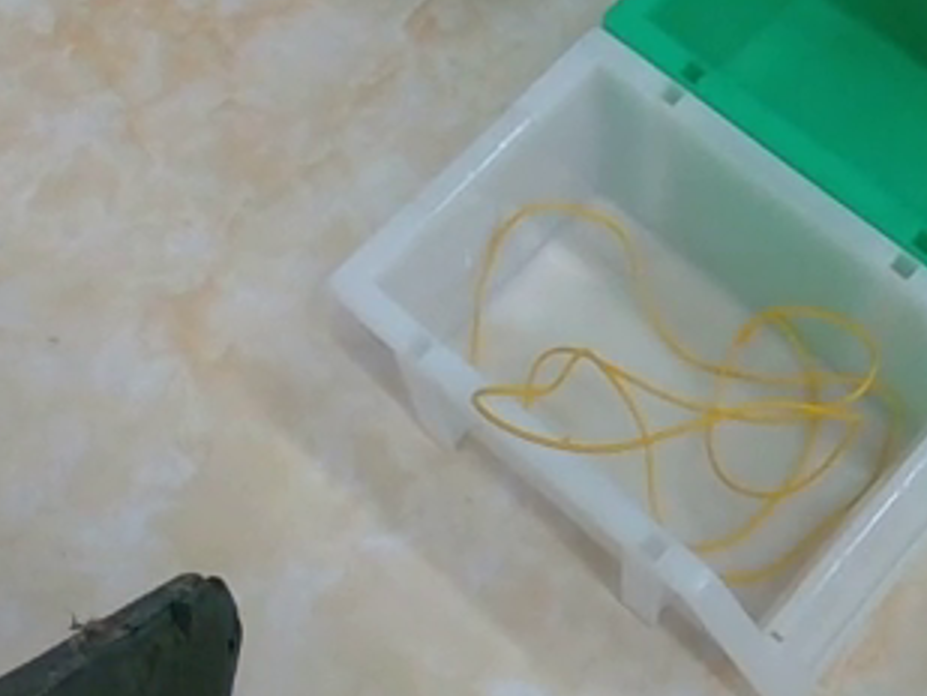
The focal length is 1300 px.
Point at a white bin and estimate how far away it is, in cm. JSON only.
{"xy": [604, 142], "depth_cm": 43.4}
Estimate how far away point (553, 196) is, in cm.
43.1
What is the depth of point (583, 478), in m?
0.358
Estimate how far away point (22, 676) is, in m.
0.109
